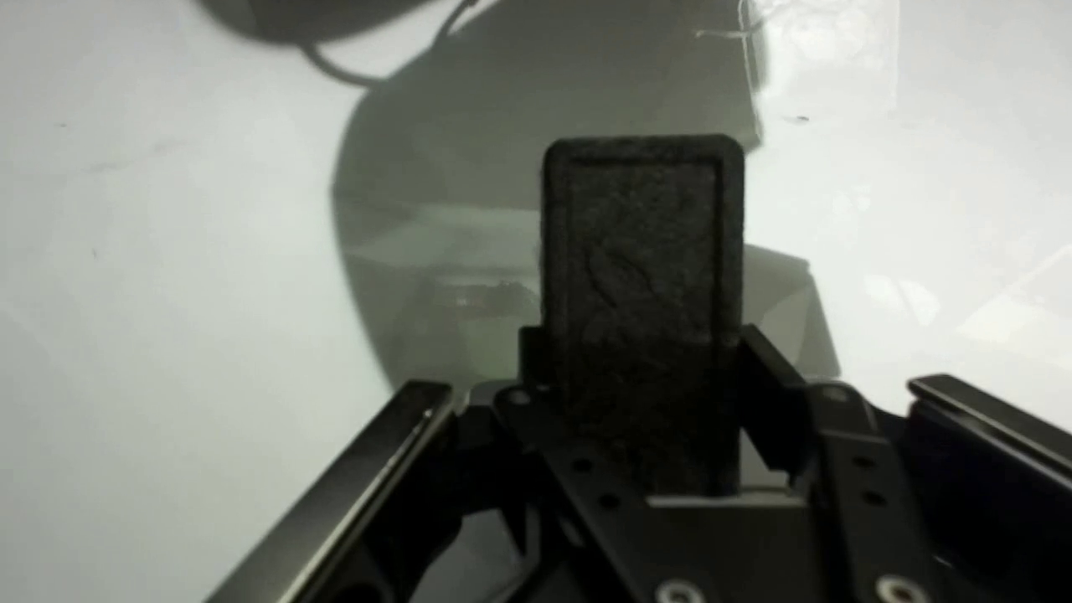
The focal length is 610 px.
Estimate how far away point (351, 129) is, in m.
0.331
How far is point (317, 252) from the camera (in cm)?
29.3
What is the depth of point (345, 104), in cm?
34.2
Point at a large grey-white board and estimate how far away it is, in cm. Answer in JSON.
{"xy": [167, 334], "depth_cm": 27.6}
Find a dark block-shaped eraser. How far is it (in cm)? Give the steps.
Pixel: (644, 234)
Edges: (542, 312), (741, 315)
Apparent size = sqrt((741 - 542)**2 + (315 - 312)**2) = 199 px
True size ~ 5.0 cm
Distance = focal length * true size / apparent size = 610 * 5.0 / 199 = 15.3 cm
